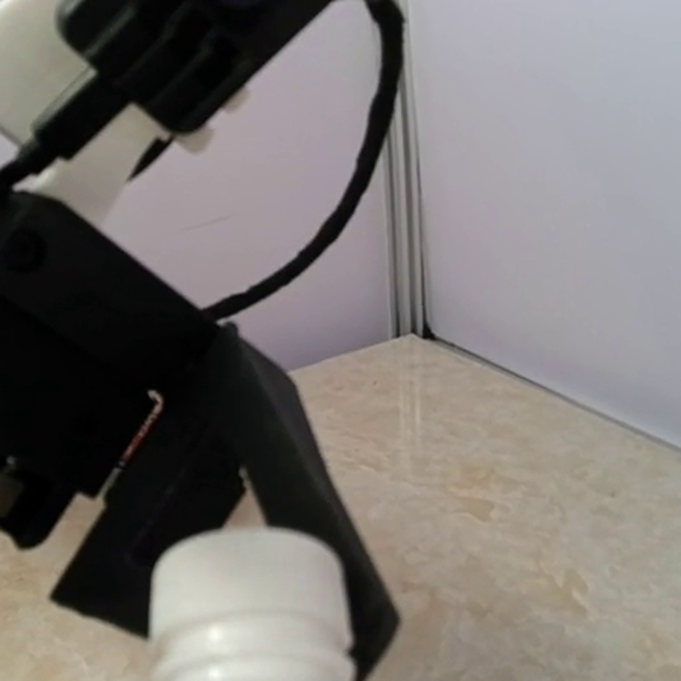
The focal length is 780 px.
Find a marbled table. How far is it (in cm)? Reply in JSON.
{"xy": [557, 511], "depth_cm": 56.9}
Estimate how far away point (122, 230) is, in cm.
79.5
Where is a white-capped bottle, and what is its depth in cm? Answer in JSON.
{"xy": [251, 611], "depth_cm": 8.6}
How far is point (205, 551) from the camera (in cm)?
9.3
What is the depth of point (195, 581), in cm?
9.0
